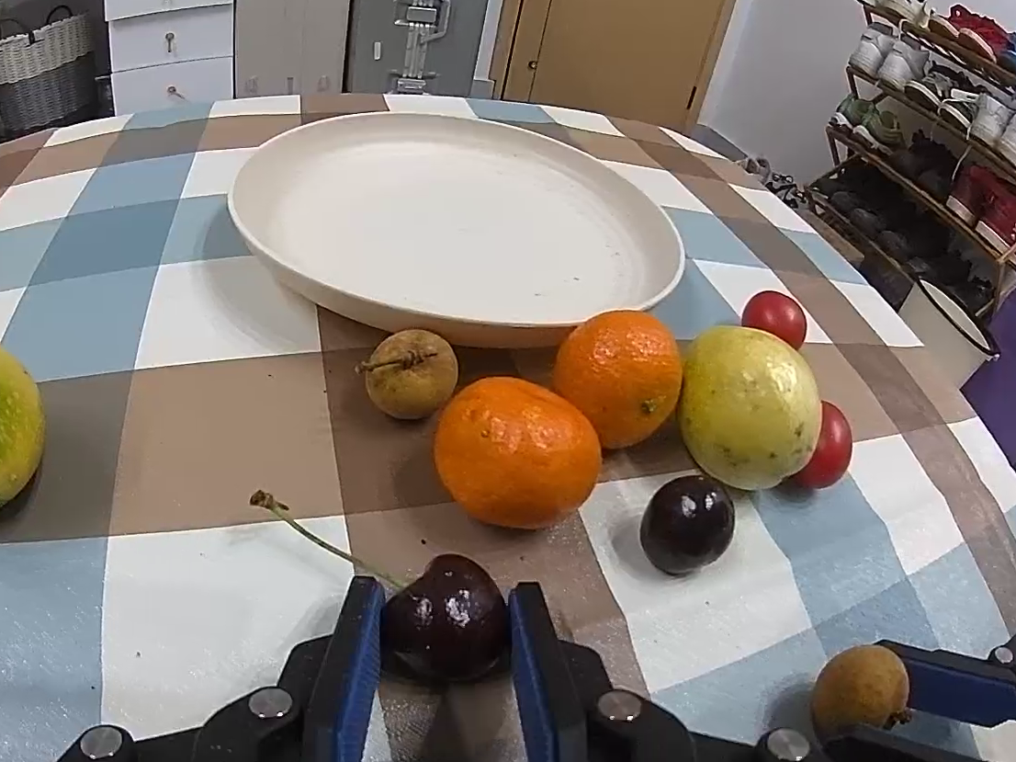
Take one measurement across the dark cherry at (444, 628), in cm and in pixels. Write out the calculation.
Real size ≈ 3.5 cm
Edge pixels: (444, 553), (444, 687)
Size in pixels = 687 - 553 = 134 px
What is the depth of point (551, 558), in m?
0.179
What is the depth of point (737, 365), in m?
0.180
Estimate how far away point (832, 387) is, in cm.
26.8
